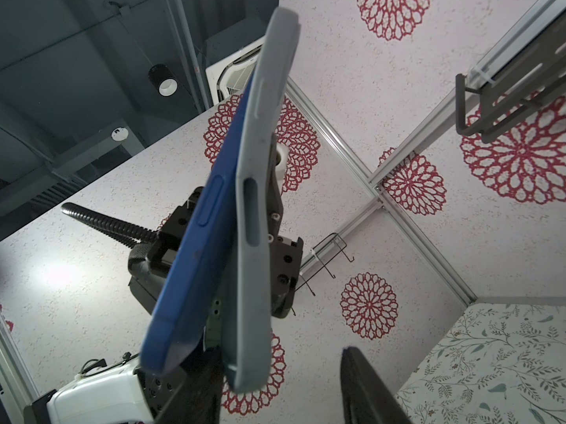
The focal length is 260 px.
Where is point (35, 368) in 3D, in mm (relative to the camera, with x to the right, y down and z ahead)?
(-611, 362, 654)

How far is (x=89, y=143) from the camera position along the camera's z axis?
2.462m

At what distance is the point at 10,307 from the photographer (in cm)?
68.8

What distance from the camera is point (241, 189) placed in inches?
3.43

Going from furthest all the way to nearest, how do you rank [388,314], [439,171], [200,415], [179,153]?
[179,153]
[388,314]
[439,171]
[200,415]

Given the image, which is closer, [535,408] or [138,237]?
[138,237]

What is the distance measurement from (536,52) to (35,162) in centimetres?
315.8

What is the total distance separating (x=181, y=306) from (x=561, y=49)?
0.484 meters

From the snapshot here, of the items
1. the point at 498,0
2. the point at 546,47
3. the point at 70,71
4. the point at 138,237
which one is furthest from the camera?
the point at 70,71

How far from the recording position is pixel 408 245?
0.822m

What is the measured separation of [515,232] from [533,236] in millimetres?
30

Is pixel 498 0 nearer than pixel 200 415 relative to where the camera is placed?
No

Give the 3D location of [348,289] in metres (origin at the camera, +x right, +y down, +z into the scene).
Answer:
(0.193, 0.211, 0.771)

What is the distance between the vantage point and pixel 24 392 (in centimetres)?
62.4

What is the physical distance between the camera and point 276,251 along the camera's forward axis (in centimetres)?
19.4

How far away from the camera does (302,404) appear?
0.681 m

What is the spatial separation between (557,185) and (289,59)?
1.892 feet

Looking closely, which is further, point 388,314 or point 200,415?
point 388,314

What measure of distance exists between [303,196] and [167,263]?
2.201 feet

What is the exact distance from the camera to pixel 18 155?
84.82 inches

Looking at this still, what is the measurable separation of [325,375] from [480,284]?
0.482 metres

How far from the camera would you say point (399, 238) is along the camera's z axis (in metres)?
0.826

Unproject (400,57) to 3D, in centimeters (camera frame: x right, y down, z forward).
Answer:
(24.5, -30.1, 54.7)
